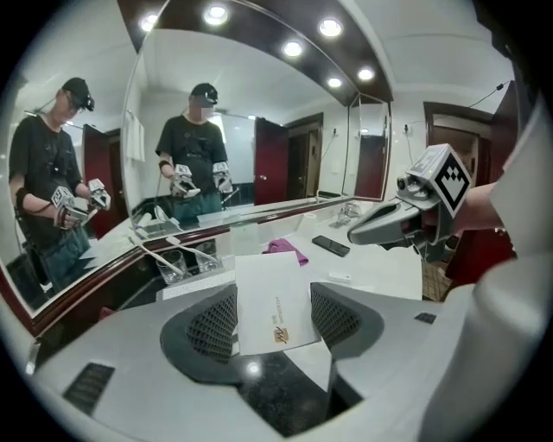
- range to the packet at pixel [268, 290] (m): 0.11
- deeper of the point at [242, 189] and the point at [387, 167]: point at [242, 189]
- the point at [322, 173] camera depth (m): 1.63
